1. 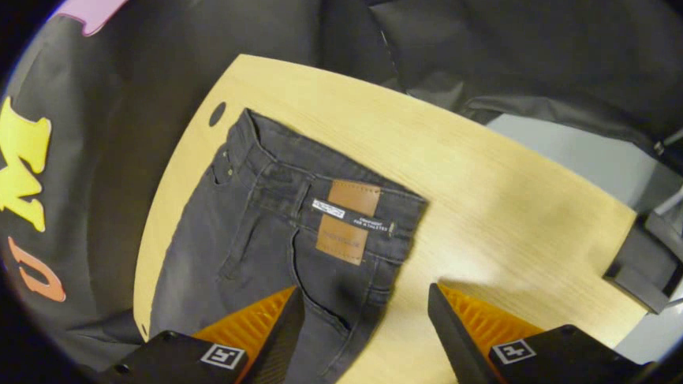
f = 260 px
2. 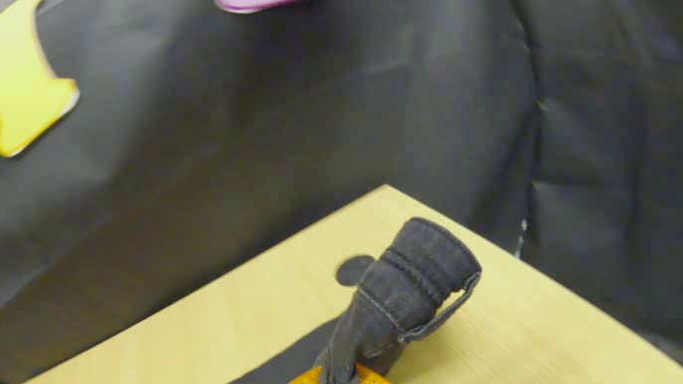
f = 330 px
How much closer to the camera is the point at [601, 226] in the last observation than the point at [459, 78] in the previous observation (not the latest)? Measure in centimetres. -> 13.9 cm
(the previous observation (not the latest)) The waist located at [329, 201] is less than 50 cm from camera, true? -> Yes
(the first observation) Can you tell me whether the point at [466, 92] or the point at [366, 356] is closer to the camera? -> The point at [366, 356]
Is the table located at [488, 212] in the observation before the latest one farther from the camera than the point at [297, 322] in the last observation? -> No
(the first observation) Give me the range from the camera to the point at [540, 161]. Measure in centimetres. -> 14.6 cm
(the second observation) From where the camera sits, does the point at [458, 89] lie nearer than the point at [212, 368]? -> No
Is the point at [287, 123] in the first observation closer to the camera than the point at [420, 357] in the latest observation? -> No
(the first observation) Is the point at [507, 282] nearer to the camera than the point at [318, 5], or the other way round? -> The point at [507, 282]
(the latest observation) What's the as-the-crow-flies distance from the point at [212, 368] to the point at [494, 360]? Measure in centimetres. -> 28.6 cm
